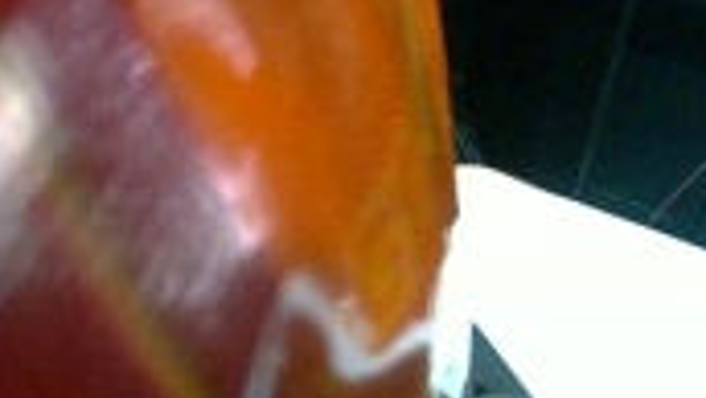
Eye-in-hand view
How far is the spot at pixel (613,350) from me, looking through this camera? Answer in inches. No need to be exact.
16 inches.
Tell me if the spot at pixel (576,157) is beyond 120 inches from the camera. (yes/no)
No.
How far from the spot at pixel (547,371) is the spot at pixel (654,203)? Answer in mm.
1298 millimeters.
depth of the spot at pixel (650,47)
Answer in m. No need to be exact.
1.53 meters.
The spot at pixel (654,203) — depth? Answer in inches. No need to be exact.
64 inches.
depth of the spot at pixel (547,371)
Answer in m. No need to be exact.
0.39 meters.
